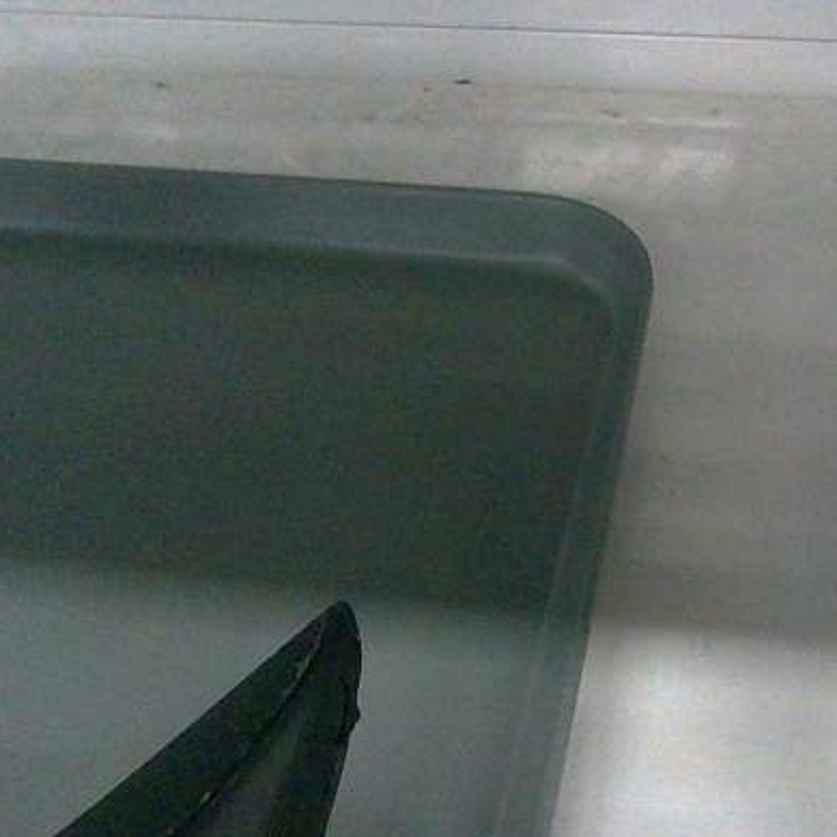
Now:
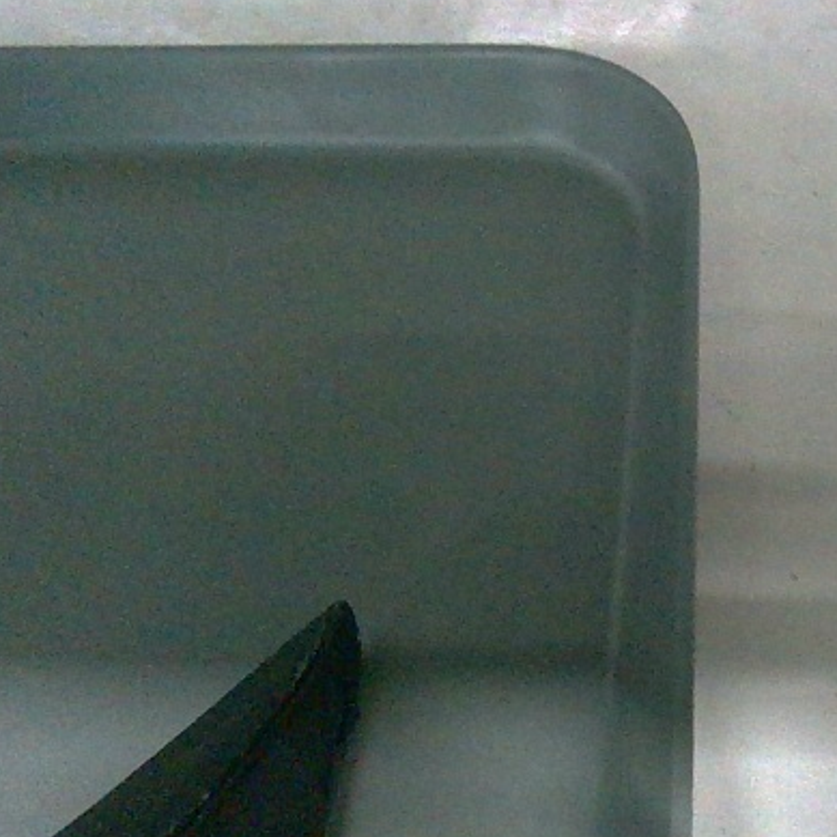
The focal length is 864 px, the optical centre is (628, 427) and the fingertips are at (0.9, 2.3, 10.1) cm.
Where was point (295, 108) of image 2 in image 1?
[371, 225]
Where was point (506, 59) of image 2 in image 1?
[531, 202]
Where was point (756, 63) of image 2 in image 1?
[719, 216]
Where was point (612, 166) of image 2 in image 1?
[596, 280]
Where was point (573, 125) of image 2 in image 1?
[573, 252]
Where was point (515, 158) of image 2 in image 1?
[526, 271]
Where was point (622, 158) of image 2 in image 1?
[604, 275]
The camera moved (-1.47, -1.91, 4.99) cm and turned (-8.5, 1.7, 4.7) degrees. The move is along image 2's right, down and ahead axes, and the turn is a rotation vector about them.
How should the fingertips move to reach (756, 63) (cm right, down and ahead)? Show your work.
Match in image 1: (719, 216)
Lens distortion: small
Corrected for the turn = (719, 216) rotated by (8.5, -1.7, -4.7) degrees = (673, 69)
Shift in x = 673 − 756 = -83 px
Pixels from centre = 673 − 628 = 45 px
Depth = (focal length × move right − pixels from centre × move ahead) / shift = (864 × (-1.47) − 45 × 4.99) / (-83) = (-1270.08 − 224.55) / (-83) = -1494.63 / (-83) = 18.0 cm
Right of the camera = (x − centre x) × depth / focal length = (756 − 628) × 18.0 / 864 = 2.7 cm
Down from the camera = (y − centre y) × depth / focal length = (63 − 427) × 18.0 / 864 = -7.6 cm
Offset = (right, down, depth) − fingertips = (2.7, -7.6, 18.0) − (0.9, 2.3, 10.1) = (1.8, -9.9, 7.9) cm
If I closed now, would that point be between the fingertips? no
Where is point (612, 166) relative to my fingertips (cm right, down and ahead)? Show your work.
Match in image 1: (596, 280)
Lens distortion: small
Corrected for the turn = (596, 280) rotated by (8.5, -1.7, -4.7) degrees = (551, 148)
Shift in x = 551 − 612 = -61 px
Pixels from centre = 551 − 628 = -77 px
Depth = (focal length × move right − pixels from centre × move ahead) / shift = (864 × (-1.47) − (-77) × 4.99) / (-61) = (-1270.08 − (-384.23)) / (-61) = -885.85 / (-61) = 14.5 cm
Right of the camera = (x − centre x) × depth / focal length = (612 − 628) × 14.5 / 864 = -0.3 cm
Down from the camera = (y − centre y) × depth / focal length = (166 − 427) × 14.5 / 864 = -4.4 cm
Offset = (right, down, depth) − fingertips = (-0.3, -4.4, 14.5) − (0.9, 2.3, 10.1) = (-1.2, -6.7, 4.4) cm
If I closed now, would that point be between the fingertips? no
